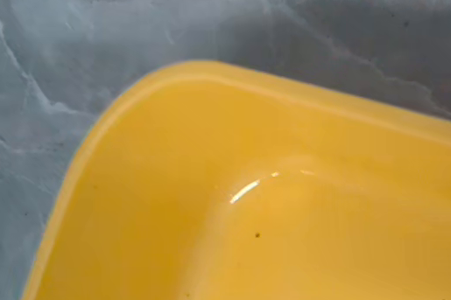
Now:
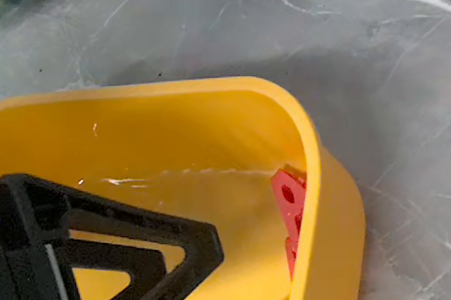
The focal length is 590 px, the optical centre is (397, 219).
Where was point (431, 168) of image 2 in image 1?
out of view
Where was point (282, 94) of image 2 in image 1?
out of view
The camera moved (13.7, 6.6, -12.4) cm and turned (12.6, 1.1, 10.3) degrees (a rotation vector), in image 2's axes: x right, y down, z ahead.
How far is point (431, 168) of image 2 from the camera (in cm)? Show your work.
In image 1: out of view, so can't triangulate
Estimated depth: about 27.1 cm
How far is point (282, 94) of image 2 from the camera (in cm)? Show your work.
In image 1: out of view, so can't triangulate
Estimated depth: about 23.2 cm
